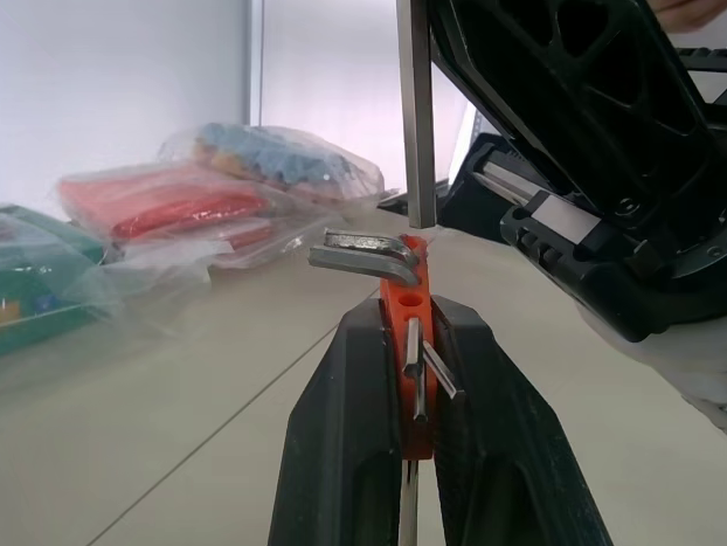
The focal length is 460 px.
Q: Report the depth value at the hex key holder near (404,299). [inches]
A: 3.3
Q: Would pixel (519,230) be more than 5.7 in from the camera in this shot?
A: no
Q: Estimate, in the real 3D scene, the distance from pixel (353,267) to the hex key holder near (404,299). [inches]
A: 0.5
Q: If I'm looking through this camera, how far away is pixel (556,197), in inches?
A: 4.2
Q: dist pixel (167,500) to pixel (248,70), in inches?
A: 38.2
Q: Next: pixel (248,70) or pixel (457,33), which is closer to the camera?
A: pixel (457,33)
